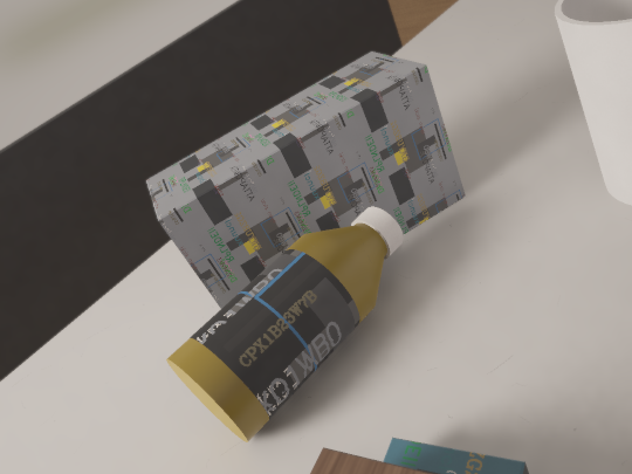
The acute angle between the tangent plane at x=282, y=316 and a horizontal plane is 45 deg.
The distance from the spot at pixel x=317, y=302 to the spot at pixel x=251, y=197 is 8 centimeters.
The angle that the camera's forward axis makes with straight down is 60 deg.
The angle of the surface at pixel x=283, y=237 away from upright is 0 deg.
